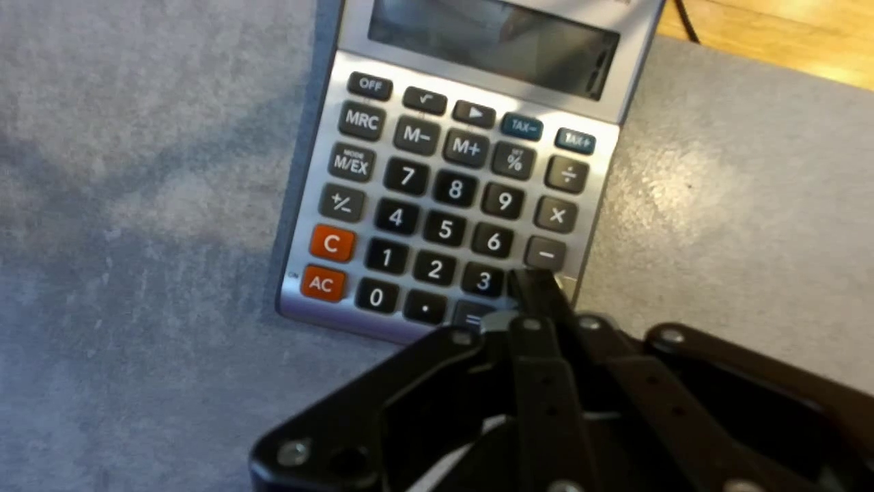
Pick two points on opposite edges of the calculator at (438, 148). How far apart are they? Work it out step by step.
Physical span ~ 10.2 cm
Edges: (318, 118), (603, 191)
Span in the image = sqrt((603 - 318)**2 + (191 - 118)**2) = 294 px
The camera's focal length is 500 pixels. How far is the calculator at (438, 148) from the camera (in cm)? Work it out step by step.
Distance from the camera = focal length * physical span / span in the image = 500 * 10.2 / 294 = 17.3 cm
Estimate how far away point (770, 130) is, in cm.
19.5
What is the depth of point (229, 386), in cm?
18.4
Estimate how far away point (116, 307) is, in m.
0.181
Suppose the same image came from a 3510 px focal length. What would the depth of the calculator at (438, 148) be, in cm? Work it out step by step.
Distance from the camera = focal length * physical span / span in the image = 3510 * 10.2 / 294 = 121.8 cm
